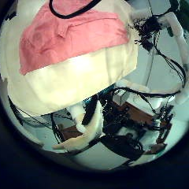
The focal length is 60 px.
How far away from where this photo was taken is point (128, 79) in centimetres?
133.3

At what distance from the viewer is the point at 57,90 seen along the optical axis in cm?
27.7

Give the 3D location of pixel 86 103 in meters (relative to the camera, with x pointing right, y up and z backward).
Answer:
(-0.066, -0.075, -0.515)

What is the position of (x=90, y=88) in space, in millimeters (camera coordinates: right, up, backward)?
(-22, 35, -383)

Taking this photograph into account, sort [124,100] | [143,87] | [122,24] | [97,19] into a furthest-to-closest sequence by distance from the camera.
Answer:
1. [124,100]
2. [143,87]
3. [122,24]
4. [97,19]

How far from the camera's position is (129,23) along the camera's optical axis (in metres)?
0.182

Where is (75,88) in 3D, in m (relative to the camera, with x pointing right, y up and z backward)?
(-0.102, 0.026, -0.325)

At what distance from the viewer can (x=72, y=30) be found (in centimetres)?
12.5

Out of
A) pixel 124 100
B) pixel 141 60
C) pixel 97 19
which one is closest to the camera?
pixel 97 19

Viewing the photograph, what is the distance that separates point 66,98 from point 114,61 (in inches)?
15.14

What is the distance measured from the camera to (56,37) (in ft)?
0.383

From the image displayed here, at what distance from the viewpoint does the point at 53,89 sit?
26.4 centimetres

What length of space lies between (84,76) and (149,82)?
133.9cm

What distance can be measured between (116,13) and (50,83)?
56.3cm

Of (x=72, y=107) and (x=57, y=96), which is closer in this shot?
(x=57, y=96)

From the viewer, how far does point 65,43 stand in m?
0.143

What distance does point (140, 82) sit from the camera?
3.687 ft

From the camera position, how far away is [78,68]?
26.2cm

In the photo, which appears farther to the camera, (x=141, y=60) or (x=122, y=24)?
(x=141, y=60)

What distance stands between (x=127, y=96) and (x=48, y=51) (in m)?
1.767

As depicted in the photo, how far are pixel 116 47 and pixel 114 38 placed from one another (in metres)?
0.070

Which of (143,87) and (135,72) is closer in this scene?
(143,87)

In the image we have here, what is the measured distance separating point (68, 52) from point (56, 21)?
0.115m
